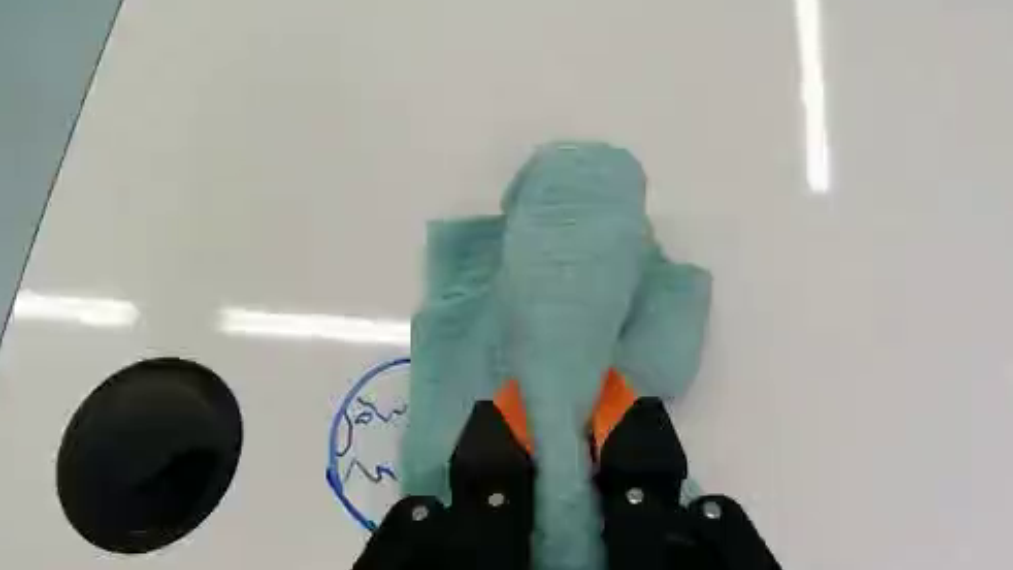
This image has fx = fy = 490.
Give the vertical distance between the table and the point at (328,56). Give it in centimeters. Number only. 0.0
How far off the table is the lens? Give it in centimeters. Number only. 24.7
